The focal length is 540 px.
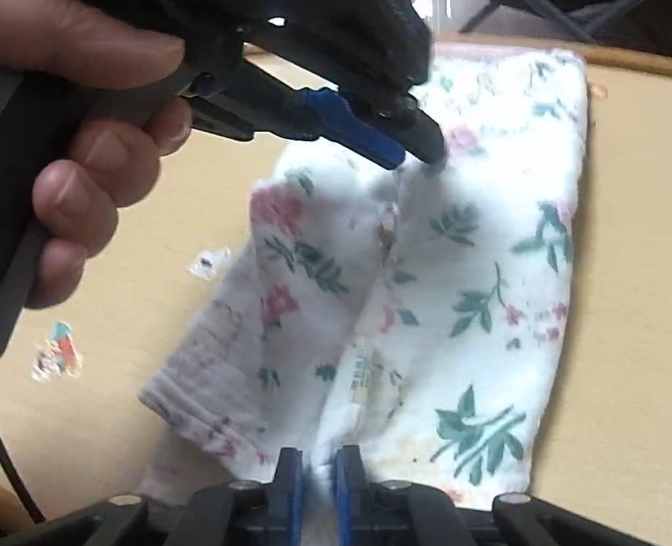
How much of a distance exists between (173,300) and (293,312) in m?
0.08

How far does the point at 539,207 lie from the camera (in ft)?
0.73

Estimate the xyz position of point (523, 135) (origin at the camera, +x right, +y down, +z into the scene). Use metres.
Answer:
(0.094, -0.070, 0.256)

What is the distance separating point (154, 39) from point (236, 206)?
0.618 feet

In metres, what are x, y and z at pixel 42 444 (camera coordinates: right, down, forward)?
(-0.141, 0.080, 0.225)

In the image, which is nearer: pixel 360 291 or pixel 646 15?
pixel 360 291

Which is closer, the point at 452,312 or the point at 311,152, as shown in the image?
the point at 452,312

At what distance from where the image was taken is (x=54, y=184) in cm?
11.2

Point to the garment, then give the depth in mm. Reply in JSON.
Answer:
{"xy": [474, 281], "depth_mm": 209}

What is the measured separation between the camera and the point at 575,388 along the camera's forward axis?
0.19m

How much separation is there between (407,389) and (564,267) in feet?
0.26

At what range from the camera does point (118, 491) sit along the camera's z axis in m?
0.20

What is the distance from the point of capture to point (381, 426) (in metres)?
0.18

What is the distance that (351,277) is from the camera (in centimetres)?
22.8

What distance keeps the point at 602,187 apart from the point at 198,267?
0.707ft

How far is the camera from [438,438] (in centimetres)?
17.6

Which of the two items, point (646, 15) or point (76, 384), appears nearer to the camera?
point (76, 384)

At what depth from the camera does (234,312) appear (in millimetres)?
221
